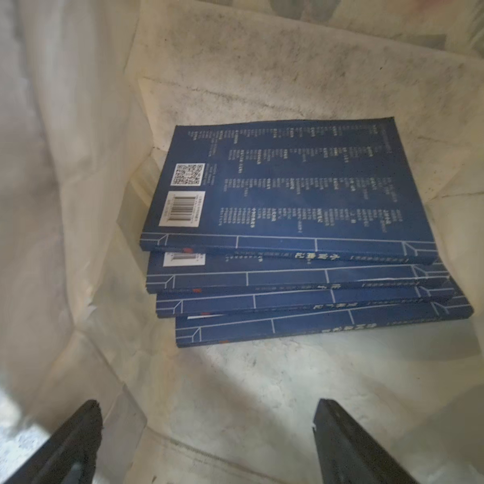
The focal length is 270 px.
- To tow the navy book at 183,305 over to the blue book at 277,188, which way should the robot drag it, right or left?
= right
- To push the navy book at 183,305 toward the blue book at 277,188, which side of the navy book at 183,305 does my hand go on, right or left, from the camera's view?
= left
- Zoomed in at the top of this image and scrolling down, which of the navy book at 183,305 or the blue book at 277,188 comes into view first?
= the blue book
